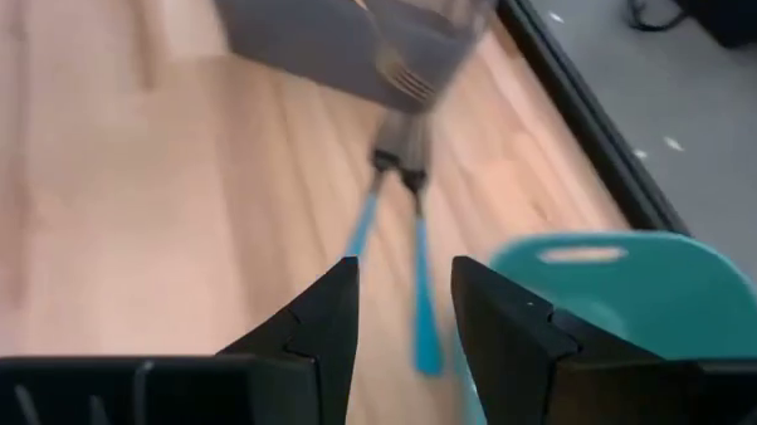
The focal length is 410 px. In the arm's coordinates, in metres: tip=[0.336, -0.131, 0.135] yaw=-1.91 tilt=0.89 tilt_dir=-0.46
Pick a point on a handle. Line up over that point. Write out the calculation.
Handle: pixel (428, 338)
Spot straight below the gripper: (354, 357)
Error right in the picture ≈ 0.043 m
Error up in the picture ≈ 0.011 m
Picture right, in the arm's axes = (cos(yaw), sin(yaw)) = (cos(-1.91), sin(-1.91)) = (-0.333, -0.943)
Picture up, in the arm's axes = (-sin(yaw), cos(yaw)) = (0.943, -0.333)
Move = error right · picture right + error up · picture up = 0.043 · (-0.333, -0.943) + 0.011 · (0.943, -0.333) = (-0.004, -0.044) m
New position = tip + move = (0.336, -0.131) + (-0.004, -0.044) = (0.332, -0.175) m
Length of the move = √((-0.004)² + (-0.044)²) = 0.044 m
Already lined up (within 0.02 m)? 0.044 ≥ 0.02, so no
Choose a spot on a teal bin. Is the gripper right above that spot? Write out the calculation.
Teal bin: pixel (648, 284)
Spot straight below the gripper: (354, 357)
Error right in the picture ≈ 0.158 m
Error up in the picture ≈ 0.033 m
Picture right, in the arm's axes = (cos(yaw), sin(yaw)) = (cos(-1.91), sin(-1.91)) = (-0.333, -0.943)
Picture up, in the arm's axes = (-sin(yaw), cos(yaw)) = (0.943, -0.333)
Move = error right · picture right + error up · picture up = 0.158 · (-0.333, -0.943) + 0.033 · (0.943, -0.333) = (-0.021, -0.160) m
New position = tip + move = (0.336, -0.131) + (-0.021, -0.160) = (0.315, -0.291) m
Length of the move = √((-0.021)² + (-0.160)²) = 0.161 m
Lined up (within 0.02 m)? 0.161 ≥ 0.02, so no
